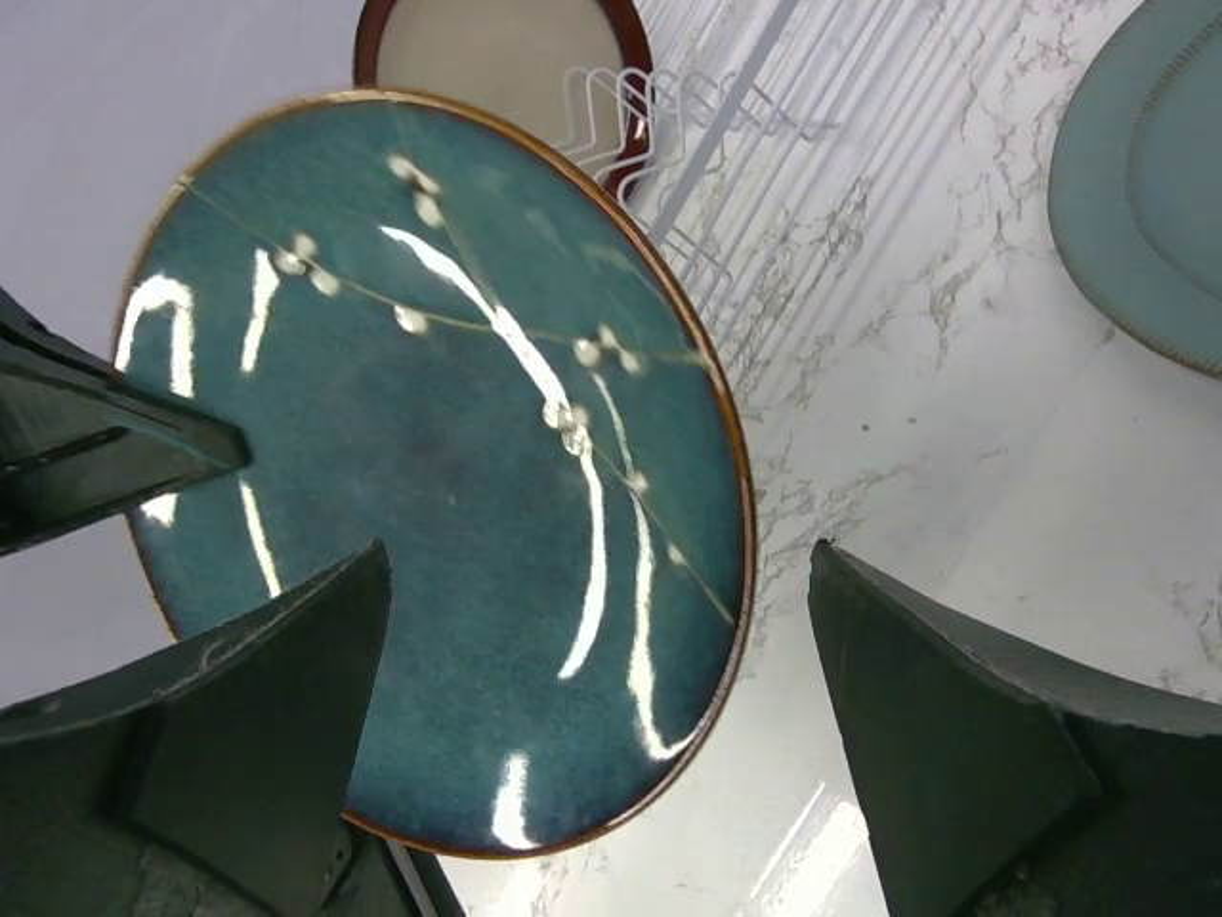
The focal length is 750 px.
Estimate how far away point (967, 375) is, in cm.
33.5
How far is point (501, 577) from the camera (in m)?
0.204
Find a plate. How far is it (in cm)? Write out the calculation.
Pixel: (464, 371)
Opposite edges: (176, 187), (700, 740)
Span in the image = sqrt((700 - 176)**2 + (740 - 187)**2) = 762 px
Real span ~ 20.5 cm
Distance = focal length * real span / span in the image = 750 * 20.5 / 762 = 20.2 cm
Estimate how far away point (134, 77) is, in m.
0.590
